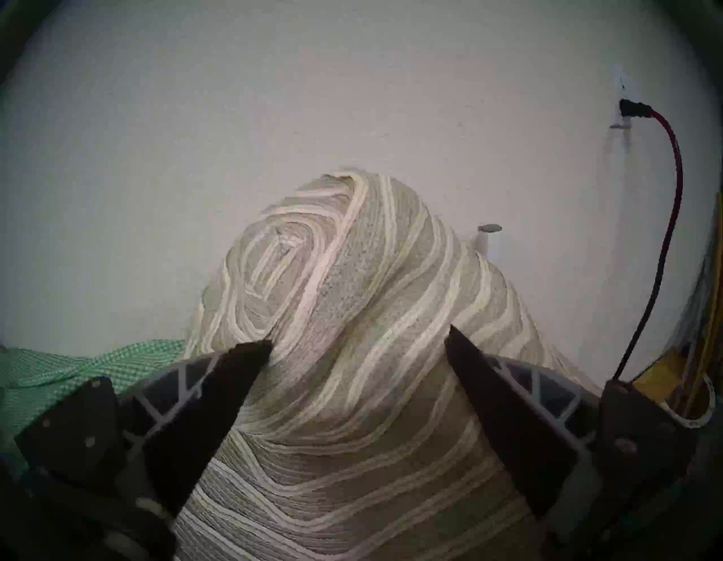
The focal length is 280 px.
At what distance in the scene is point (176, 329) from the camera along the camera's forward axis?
1.165 ft

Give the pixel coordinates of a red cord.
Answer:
[679, 181]

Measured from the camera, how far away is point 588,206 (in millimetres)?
399

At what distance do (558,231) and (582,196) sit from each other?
0.071 metres

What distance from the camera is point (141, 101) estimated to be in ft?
0.789

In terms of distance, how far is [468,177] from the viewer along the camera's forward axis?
1.129ft

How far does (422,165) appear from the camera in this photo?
32.8 cm

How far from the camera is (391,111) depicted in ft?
0.971

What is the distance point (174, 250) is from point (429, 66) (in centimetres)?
36.6

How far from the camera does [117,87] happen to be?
0.741 feet

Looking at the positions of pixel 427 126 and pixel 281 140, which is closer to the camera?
pixel 281 140

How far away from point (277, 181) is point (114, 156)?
0.617ft

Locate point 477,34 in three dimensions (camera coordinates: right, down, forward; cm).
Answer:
(14.2, -28.4, 27.3)

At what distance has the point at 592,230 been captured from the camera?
0.421 metres

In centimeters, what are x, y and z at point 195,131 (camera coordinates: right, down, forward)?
(-17.2, -15.2, 26.6)

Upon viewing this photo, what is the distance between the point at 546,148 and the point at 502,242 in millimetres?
145

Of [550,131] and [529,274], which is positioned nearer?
[550,131]

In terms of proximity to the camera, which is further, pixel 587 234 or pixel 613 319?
pixel 613 319
